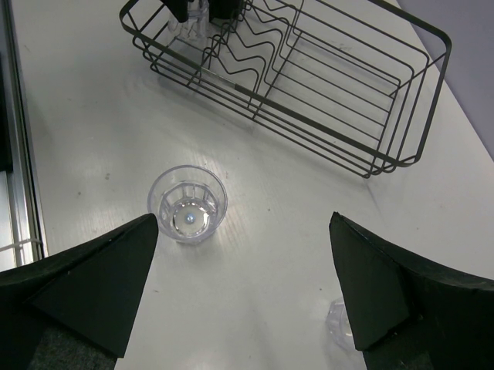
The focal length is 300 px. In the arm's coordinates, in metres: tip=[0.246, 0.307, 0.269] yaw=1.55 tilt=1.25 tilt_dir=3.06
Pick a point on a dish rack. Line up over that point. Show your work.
Dish rack: pixel (323, 73)
Spot straight below the gripper: (217, 269)
Error right in the picture ≈ 0.165 m
Error up in the picture ≈ 0.331 m
Picture right, in the arm's axes = (cos(yaw), sin(yaw)) = (cos(1.55), sin(1.55)) = (0.021, 1.000)
Picture up, in the arm's axes = (-sin(yaw), cos(yaw)) = (-1.000, 0.021)
Move = error right × picture right + error up × picture up = 0.165 × (0.021, 1.000) + 0.331 × (-1.000, 0.021) = (-0.328, 0.172) m
New position = tip + move = (0.246, 0.307) + (-0.328, 0.172) = (-0.082, 0.479) m
Length of the move = √((-0.328)² + 0.172²) = 0.370 m
Already lined up (within 0.02 m)? 0.370 ≥ 0.02, so no
